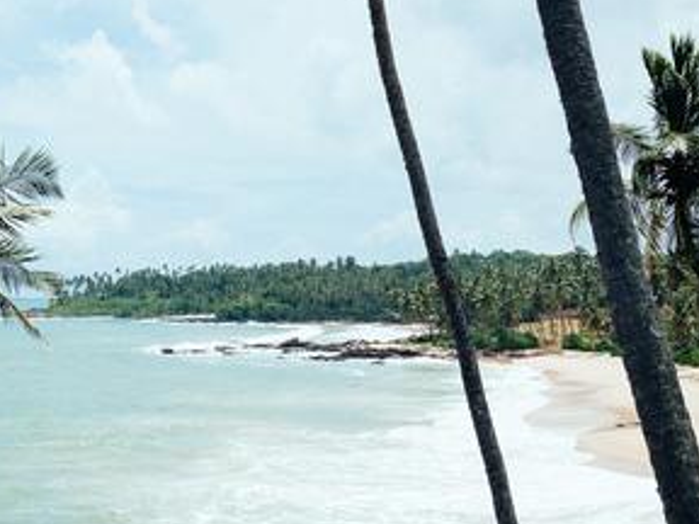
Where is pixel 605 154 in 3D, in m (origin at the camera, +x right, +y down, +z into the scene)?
(1.40, -0.58, 5.35)

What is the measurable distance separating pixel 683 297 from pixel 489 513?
47641 mm

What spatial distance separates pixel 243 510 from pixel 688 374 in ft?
162

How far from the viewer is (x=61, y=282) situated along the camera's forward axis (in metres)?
11.0

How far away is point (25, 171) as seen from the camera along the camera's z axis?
1114cm

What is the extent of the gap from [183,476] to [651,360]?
4018 centimetres

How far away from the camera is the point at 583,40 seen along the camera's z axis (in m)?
5.47

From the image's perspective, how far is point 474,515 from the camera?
35346mm

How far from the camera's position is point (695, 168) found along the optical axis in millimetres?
14412

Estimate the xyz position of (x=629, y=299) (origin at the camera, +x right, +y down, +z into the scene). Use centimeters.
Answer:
(151, 22, 520)

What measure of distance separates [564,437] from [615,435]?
2727 mm

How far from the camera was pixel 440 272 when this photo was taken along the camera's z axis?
847cm

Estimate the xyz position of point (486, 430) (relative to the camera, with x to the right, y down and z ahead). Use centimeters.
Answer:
(117, 147, 809)

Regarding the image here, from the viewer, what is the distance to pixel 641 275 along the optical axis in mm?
5220

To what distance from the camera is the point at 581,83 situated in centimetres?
541

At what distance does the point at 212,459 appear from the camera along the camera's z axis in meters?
47.0
